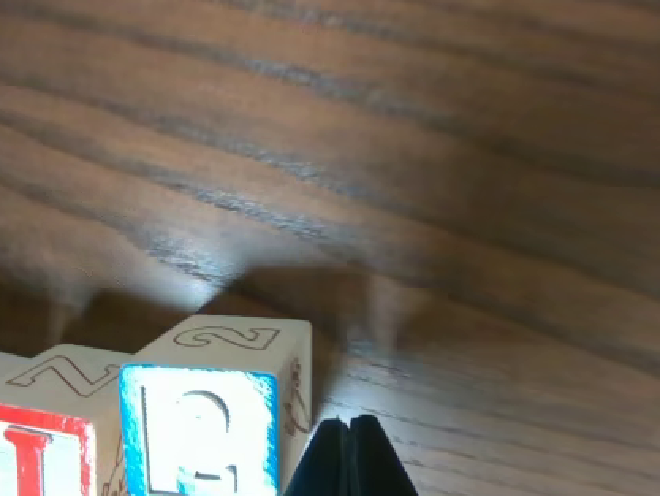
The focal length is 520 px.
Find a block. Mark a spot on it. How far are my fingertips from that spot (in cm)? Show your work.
Where the fingertips would meet: pixel (340, 456), depth ≈ 9.5 cm
Block: pixel (214, 387), depth ≈ 9.0 cm
Forward = object depth - fingertip depth = 9.0 - 9.5 = -0.5 cm
Right of the fingertips ≈ -2.2 cm
Down from the fingertips ≈ -1.4 cm
Distance = √(forward² + right² + down²) = √((-0.5)² + (-2.2)² + (-1.4)²) = 2.7 cm
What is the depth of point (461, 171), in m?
0.105
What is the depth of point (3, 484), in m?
0.100
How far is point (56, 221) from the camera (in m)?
0.121
